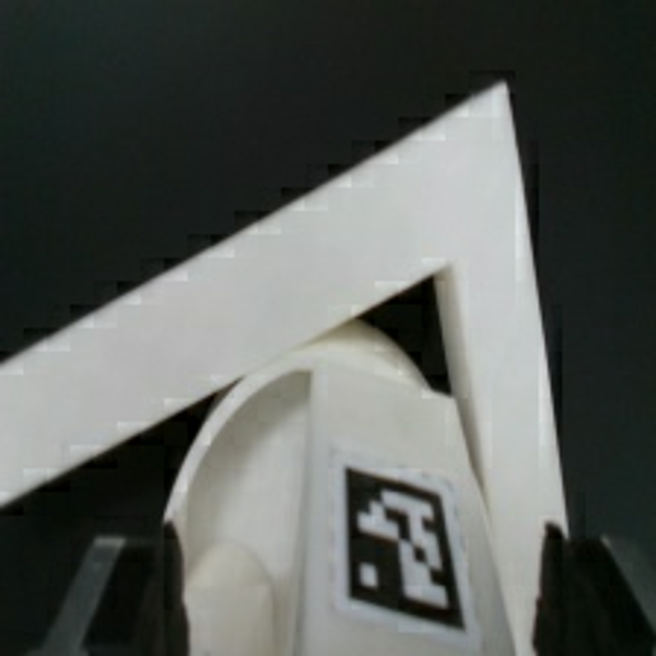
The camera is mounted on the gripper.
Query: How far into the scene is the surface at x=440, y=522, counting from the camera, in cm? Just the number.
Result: 8.9
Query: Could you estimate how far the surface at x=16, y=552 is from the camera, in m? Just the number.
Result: 0.160
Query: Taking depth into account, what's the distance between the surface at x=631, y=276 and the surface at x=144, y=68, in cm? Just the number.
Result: 15.9
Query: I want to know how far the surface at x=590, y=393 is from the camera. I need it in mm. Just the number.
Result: 155
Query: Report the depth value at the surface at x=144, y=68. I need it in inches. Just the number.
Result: 5.6
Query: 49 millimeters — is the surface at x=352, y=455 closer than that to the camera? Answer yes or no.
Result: no
